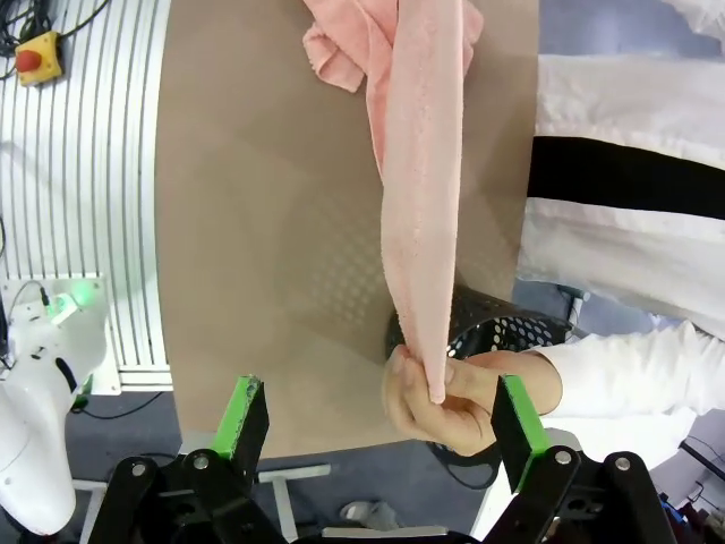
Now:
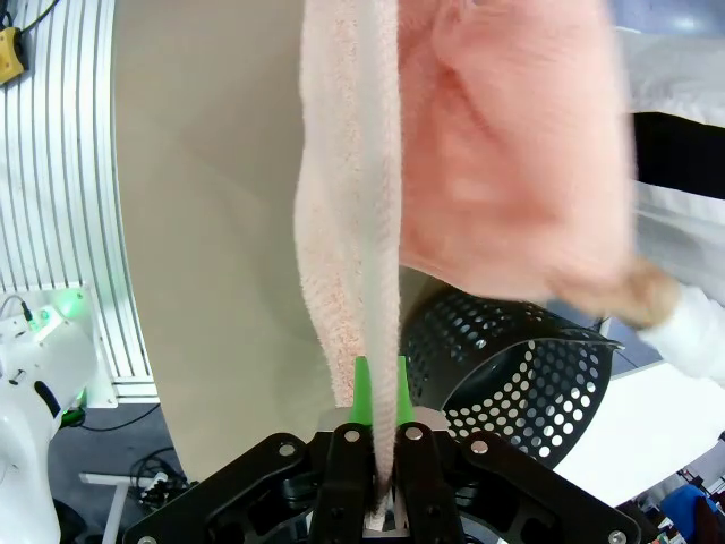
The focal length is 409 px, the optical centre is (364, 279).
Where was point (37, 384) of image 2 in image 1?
[58, 360]
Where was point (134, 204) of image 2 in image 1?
[169, 202]
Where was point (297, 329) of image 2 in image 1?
[300, 318]
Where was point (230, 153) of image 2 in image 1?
[256, 166]
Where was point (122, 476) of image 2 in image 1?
[98, 482]
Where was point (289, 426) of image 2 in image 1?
[286, 409]
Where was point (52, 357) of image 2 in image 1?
[69, 339]
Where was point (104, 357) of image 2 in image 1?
[113, 346]
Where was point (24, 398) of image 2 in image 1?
[46, 371]
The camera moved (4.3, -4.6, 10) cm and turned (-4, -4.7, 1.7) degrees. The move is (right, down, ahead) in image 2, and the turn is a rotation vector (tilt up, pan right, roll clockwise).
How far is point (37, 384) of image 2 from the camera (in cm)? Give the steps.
Match in image 1: (58, 360)
Lens distortion: too large to triangulate
Estimated depth ≈ 43.0 cm
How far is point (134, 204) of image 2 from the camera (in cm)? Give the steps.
Match in image 1: (169, 202)
Lens distortion: too large to triangulate
Estimated depth ≈ 42.7 cm
